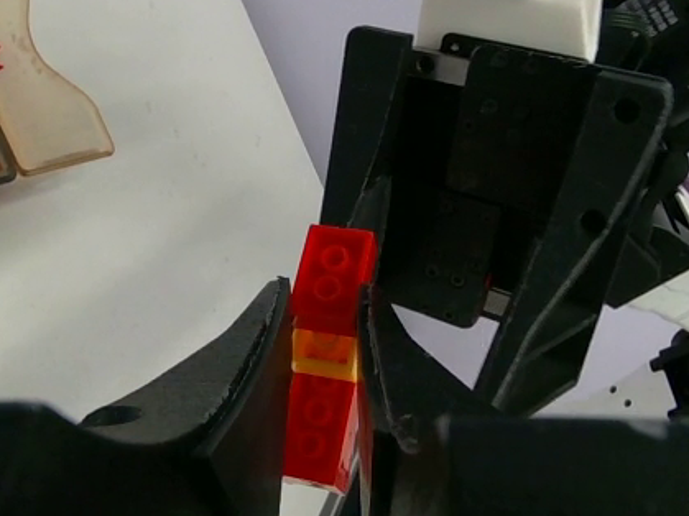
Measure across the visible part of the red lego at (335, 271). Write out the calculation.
True span ≈ 2.5 cm
Edges: (319, 330), (347, 229)
Span in the image = √((347 - 319)² + (330 - 229)²) = 105 px
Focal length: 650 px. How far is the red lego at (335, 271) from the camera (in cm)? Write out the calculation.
Distance = focal length · true span / span in the image = 650 · 2.5 / 105 = 15.5 cm
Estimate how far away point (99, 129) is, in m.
0.394
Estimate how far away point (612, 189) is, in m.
0.179
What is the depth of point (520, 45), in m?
0.211
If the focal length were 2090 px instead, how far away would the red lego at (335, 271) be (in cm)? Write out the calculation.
Distance = focal length · true span / span in the image = 2090 · 2.5 / 105 = 49.8 cm
